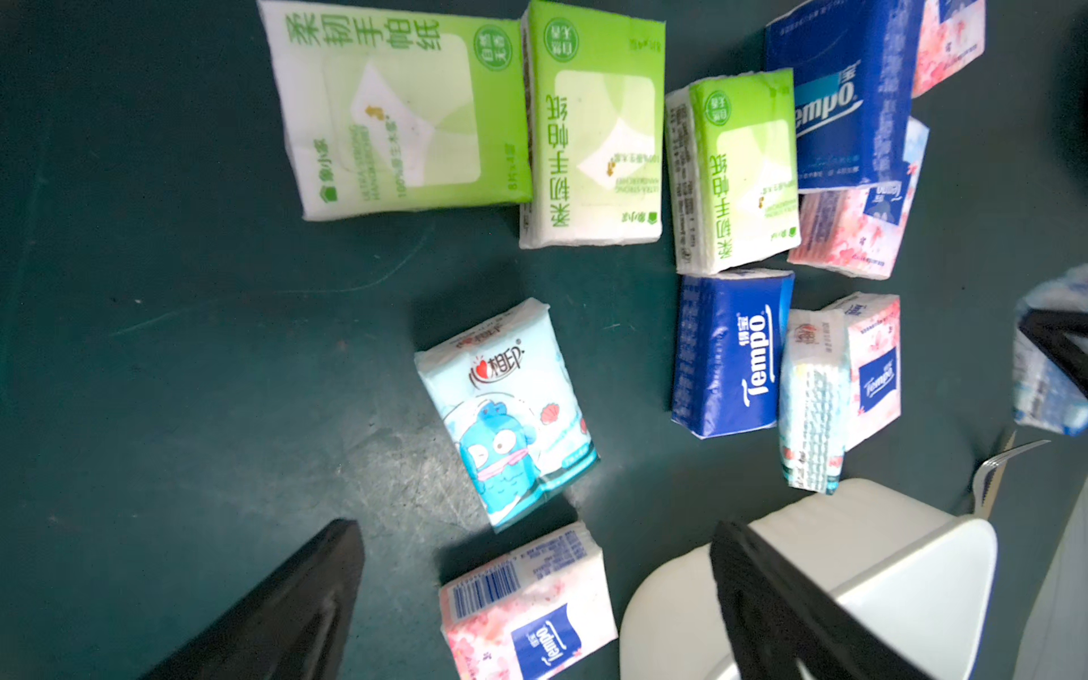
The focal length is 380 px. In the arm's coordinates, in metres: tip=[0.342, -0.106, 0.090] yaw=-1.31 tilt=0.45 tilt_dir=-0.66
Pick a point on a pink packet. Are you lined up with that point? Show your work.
Pink packet: at (870, 310)
Going straight down, the gripper lands at: (491, 449)
Offset right in the image ≈ 0.210 m
Offset up in the image ≈ 0.037 m
Image right, in the arm's axes = (cos(yaw), sin(yaw)) = (cos(-1.31), sin(-1.31)) = (0.258, -0.966)
Image up, in the arm's axes = (-sin(yaw), cos(yaw)) = (0.966, 0.258)
Move = offset right × image right + offset up × image up = 0.210 × (0.258, -0.966) + 0.037 × (0.966, 0.258) = (0.090, -0.193) m
Target = tip + move = (0.342, -0.106) + (0.090, -0.193) = (0.432, -0.299) m
Distance to move = √(0.090² + (-0.193)²) = 0.213 m
Lined up (within 0.02 m)? 0.213 ≥ 0.02, so no
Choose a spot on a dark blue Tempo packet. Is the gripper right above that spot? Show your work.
Dark blue Tempo packet: at (734, 305)
Going straight down, the gripper lands at: (491, 449)
Offset right in the image ≈ 0.112 m
Offset up in the image ≈ 0.045 m
Image right, in the arm's axes = (cos(yaw), sin(yaw)) = (cos(-1.31), sin(-1.31)) = (0.258, -0.966)
Image up, in the arm's axes = (-sin(yaw), cos(yaw)) = (0.966, 0.258)
Move = offset right × image right + offset up × image up = 0.112 × (0.258, -0.966) + 0.045 × (0.966, 0.258) = (0.072, -0.097) m
Target = tip + move = (0.342, -0.106) + (0.072, -0.097) = (0.414, -0.203) m
Distance to move = √(0.072² + (-0.097)²) = 0.121 m
Lined up (within 0.02 m)? 0.121 ≥ 0.02, so no
